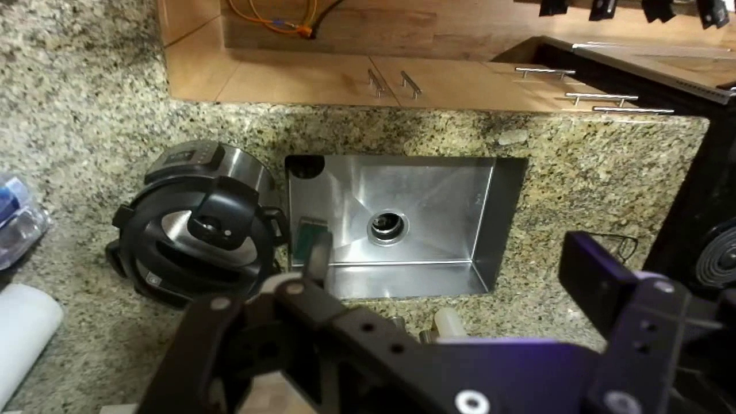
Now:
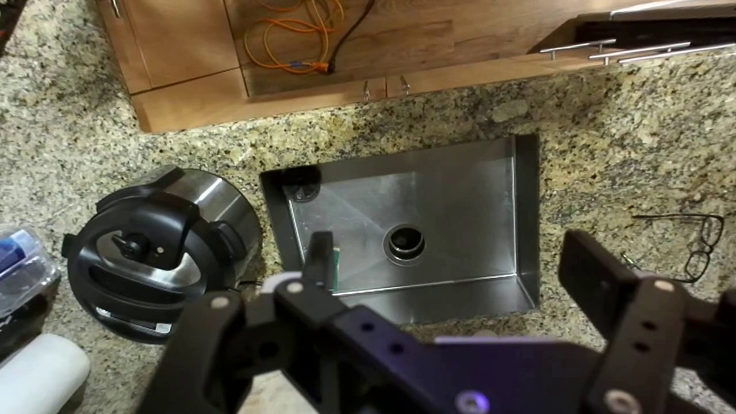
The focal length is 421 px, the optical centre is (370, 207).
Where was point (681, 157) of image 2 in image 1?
[621, 191]
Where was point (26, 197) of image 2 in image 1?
[23, 143]
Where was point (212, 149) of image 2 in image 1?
[245, 127]
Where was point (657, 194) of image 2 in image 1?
[598, 216]
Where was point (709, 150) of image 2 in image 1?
[640, 189]
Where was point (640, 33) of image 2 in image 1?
[592, 71]
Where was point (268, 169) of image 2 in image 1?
[296, 153]
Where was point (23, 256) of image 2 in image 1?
[17, 207]
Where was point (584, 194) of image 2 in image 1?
[549, 210]
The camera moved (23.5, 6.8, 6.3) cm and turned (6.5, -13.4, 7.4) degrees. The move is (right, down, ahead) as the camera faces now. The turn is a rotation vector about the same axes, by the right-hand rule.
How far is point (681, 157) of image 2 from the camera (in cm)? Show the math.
Same point in image 1: (621, 191)
Lens distortion: small
Without the rotation = (621, 191) rotated by (-6.5, 13.4, -7.4) degrees = (776, 195)
Disparity in x = 776 − 681 = 95 px
Pixels from centre = 776 − 370 = 406 px
Depth = (focal length × move right − pixels from centre × move ahead) / disparity = (421 × 23.5 − 406 × 6.3) / 95 = (9893.5 − 2557.8) / 95 = 7335.7 / 95 = 77.2 cm
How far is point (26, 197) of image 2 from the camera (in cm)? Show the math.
Same point in image 1: (23, 143)
Lens distortion: small
Without the rotation = (23, 143) rotated by (-6.5, 13.4, -7.4) degrees = (163, 230)
Disparity in x = 163 − 26 = 137 px
Pixels from centre = 163 − 370 = -207 px
Depth = (focal length × move right − pixels from centre × move ahead) / disparity = (421 × 23.5 − (-207) × 6.3) / 137 = (9893.5 − (-1304.1)) / 137 = 11197.6 / 137 = 81.7 cm
